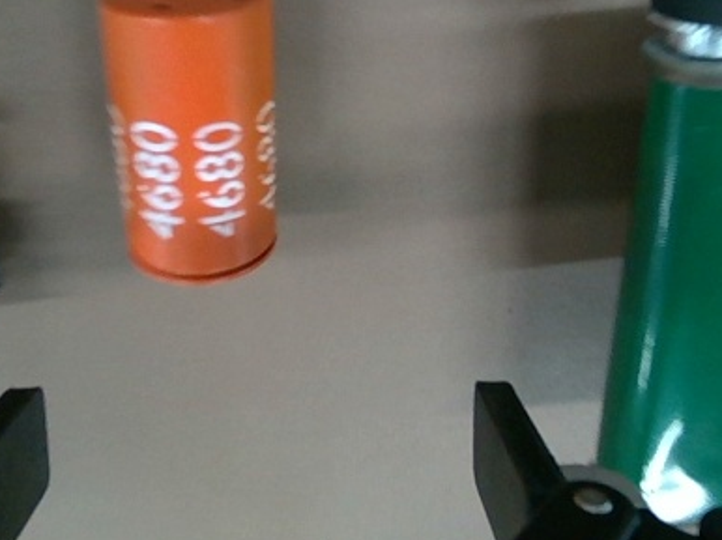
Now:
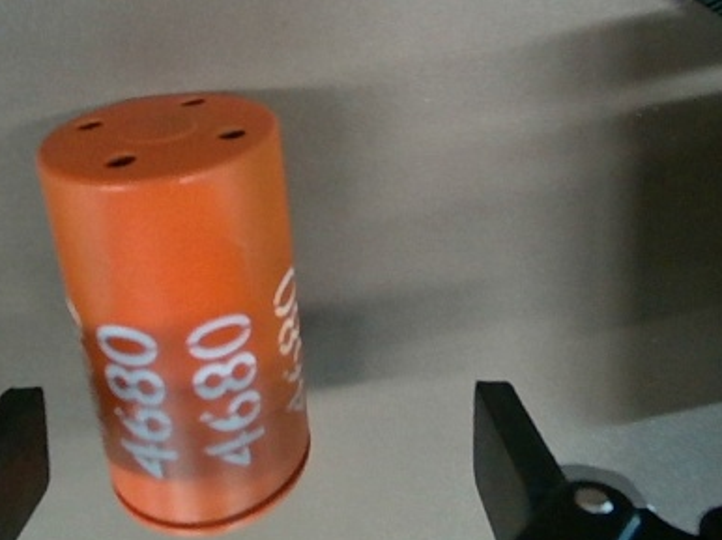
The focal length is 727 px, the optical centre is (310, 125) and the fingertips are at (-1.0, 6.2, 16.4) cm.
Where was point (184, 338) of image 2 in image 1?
[194, 133]
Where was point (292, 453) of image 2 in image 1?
[262, 238]
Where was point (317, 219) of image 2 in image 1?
[294, 79]
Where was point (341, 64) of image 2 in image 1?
out of view
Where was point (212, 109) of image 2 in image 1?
out of view
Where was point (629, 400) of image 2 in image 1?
[524, 253]
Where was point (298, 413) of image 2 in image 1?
[268, 211]
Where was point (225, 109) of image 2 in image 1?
out of view
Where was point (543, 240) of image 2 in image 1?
[466, 114]
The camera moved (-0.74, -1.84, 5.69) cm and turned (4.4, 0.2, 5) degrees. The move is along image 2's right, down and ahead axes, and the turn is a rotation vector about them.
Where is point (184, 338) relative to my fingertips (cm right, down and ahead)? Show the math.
Match in image 1: (194, 133)
Lens distortion: small
Without the rotation = (194, 133) rotated by (-4.4, -0.2, -5) degrees = (194, 199)
Shift in y = 199 − 338 = -139 px
Pixels from centre = 199 − 125 = 74 px
Depth = (focal length × move down − pixels from centre × move ahead) / shift = (727 × (-1.84) − 74 × 5.69) / (-139) = (-1337.68 − 421.06) / (-139) = -1758.74 / (-139) = 12.7 cm
Right of the camera = (x − centre x) × depth / focal length = (184 − 310) × 12.7 / 727 = -2.2 cm
Down from the camera = (y − centre y) × depth / focal length = (338 − 125) × 12.7 / 727 = 3.7 cm
Offset = (right, down, depth) − fingertips = (-2.2, 3.7, 12.7) − (-1.0, 6.2, 16.4) = (-1.2, -2.5, -3.7) cm
Between the fingers? no
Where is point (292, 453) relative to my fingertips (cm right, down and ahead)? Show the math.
Match in image 1: (262, 238)
Lens distortion: small
Without the rotation = (262, 238) rotated by (-4.4, -0.2, -5) degrees = (271, 300)
Shift in y = 300 − 453 = -153 px
Pixels from centre = 300 − 125 = 175 px
Depth = (focal length × move down − pixels from centre × move ahead) / shift = (727 × (-1.84) − 175 × 5.69) / (-153) = (-1337.68 − 995.75) / (-153) = -2333.43 / (-153) = 15.3 cm
Right of the camera = (x − centre x) × depth / focal length = (292 − 310) × 15.3 / 727 = -0.4 cm
Down from the camera = (y − centre y) × depth / focal length = (453 − 125) × 15.3 / 727 = 6.9 cm
Offset = (right, down, depth) − fingertips = (-0.4, 6.9, 15.3) − (-1.0, 6.2, 16.4) = (0.6, 0.7, -1.1) cm
Between the fingers? yes
